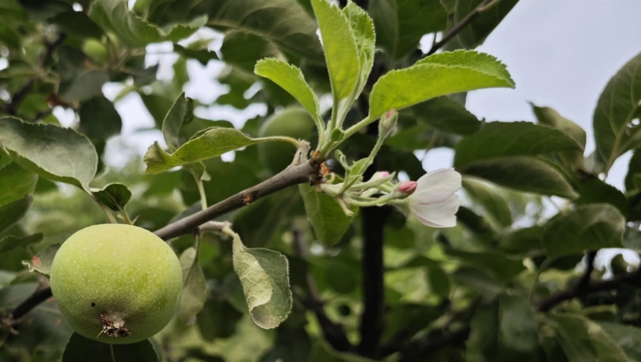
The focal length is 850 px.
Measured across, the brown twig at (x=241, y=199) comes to 0.5 centimeters.
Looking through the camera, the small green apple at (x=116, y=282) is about 27.6 centimeters away.
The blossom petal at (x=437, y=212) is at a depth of 30.0 centimeters.
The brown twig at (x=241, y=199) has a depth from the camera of 30.0 centimeters.
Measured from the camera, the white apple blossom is 29.8 centimeters away.
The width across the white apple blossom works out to 2.1 centimeters.
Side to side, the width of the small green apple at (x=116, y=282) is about 4.3 centimeters.
